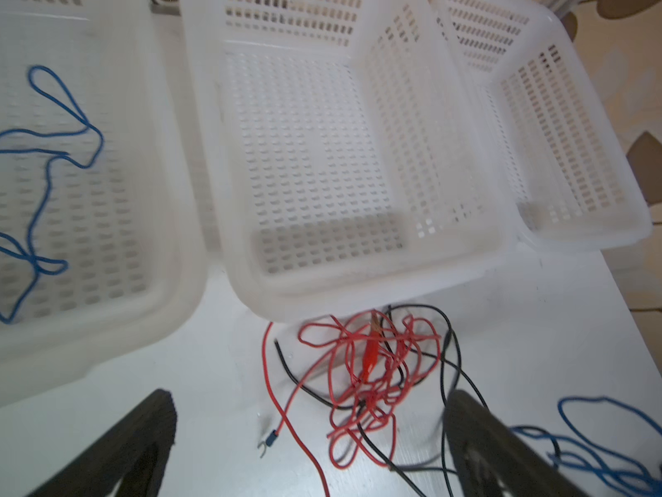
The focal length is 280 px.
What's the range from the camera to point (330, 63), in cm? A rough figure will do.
38
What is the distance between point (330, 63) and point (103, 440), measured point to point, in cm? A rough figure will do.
42
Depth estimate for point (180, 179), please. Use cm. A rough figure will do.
16
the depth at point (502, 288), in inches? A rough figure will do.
16
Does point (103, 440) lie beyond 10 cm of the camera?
no
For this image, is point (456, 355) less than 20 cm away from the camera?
no
